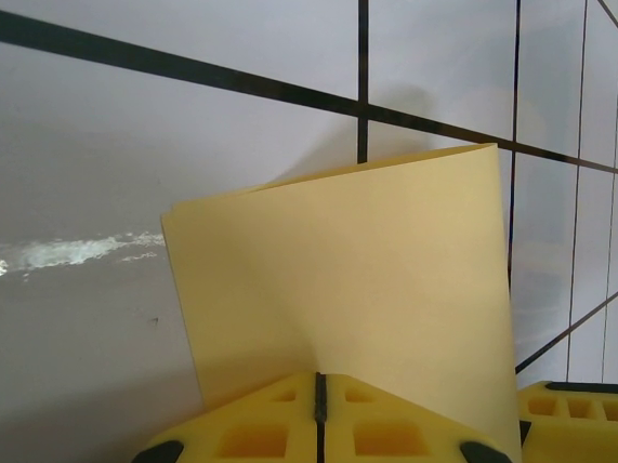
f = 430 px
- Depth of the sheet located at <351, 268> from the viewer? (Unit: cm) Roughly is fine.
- About 10 cm.
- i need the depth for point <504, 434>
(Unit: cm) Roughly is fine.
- About 13 cm.
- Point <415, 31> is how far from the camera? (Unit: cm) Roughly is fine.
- About 12 cm.
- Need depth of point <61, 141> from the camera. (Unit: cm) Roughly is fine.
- About 6 cm.
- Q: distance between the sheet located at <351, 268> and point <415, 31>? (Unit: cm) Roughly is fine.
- About 7 cm.
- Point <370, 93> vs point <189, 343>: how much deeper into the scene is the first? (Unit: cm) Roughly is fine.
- About 3 cm.
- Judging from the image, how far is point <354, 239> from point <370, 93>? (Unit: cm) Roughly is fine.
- About 4 cm.
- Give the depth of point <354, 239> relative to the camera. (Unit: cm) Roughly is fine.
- About 10 cm.
